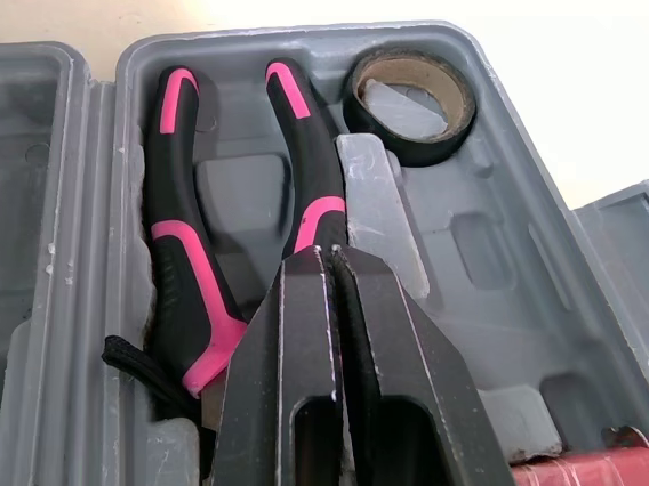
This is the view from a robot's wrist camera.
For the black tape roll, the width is 4.1 centimetres.
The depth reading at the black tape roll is 14.8 centimetres.
